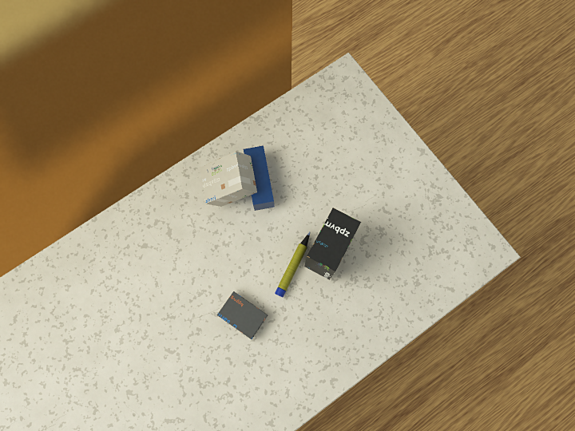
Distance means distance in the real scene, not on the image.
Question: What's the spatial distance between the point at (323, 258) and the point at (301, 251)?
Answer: About 11.1 cm.

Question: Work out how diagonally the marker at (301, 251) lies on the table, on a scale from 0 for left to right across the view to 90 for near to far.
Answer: About 64 degrees.

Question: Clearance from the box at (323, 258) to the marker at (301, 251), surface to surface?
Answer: About 1.0 cm.

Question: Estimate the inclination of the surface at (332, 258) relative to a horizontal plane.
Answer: About 0 degrees.

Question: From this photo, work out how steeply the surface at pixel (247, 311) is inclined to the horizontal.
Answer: About 0 degrees.

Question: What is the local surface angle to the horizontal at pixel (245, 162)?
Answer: About 56 degrees.

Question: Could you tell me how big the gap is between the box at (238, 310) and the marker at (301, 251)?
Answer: About 3.8 cm.

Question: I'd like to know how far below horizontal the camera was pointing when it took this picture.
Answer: About 76 degrees.

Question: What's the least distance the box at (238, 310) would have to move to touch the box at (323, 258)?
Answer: About 11.0 cm.

